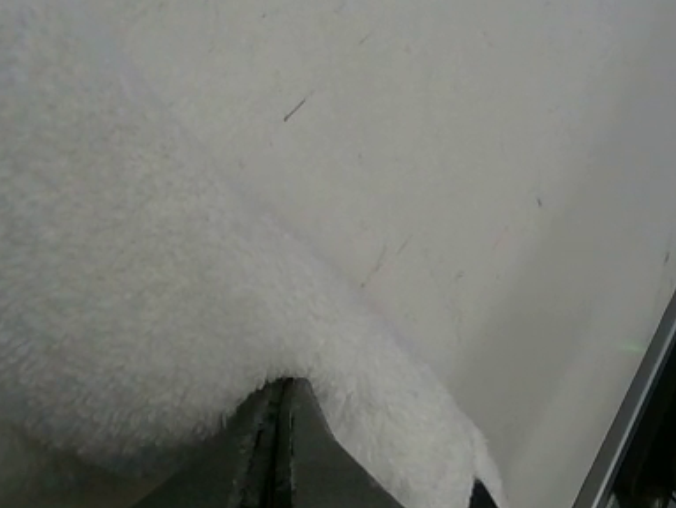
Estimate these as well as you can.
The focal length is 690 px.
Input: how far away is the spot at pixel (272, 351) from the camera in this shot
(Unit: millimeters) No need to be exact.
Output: 134 mm
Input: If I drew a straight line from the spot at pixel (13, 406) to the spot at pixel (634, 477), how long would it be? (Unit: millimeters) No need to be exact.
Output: 366 mm
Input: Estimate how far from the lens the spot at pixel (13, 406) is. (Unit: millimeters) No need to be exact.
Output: 113 mm
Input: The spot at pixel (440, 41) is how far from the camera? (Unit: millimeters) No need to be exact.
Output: 227 mm
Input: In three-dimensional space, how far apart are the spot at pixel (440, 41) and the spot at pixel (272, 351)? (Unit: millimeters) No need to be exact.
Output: 136 mm
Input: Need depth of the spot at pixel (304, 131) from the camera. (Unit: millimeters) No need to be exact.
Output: 188 mm
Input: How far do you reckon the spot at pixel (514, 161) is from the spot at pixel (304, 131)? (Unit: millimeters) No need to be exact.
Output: 114 mm
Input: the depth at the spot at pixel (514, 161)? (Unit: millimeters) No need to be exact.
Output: 270 mm
